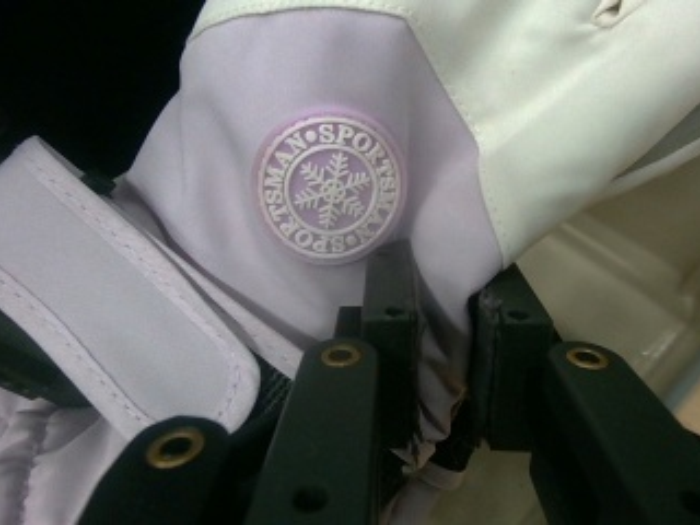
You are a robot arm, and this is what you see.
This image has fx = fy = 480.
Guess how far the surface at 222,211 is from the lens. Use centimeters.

9.0 cm

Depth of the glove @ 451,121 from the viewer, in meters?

0.087 m

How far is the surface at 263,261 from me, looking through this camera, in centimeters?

9.0 cm

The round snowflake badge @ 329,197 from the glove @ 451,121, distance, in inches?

1.1 in

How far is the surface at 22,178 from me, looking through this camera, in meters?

0.106 m

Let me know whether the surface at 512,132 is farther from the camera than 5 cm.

yep

